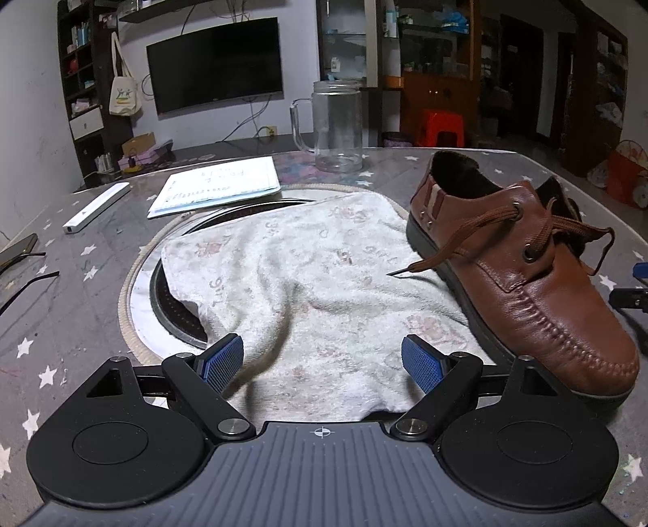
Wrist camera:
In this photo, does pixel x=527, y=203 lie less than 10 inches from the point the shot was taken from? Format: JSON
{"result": true}
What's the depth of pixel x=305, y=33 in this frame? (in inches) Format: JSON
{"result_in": 68.4}
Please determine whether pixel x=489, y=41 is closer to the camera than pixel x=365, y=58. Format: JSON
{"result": false}
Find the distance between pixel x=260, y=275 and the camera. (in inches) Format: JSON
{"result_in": 9.8}
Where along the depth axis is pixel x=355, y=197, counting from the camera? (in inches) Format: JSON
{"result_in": 14.4}
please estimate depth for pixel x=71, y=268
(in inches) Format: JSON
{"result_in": 10.8}
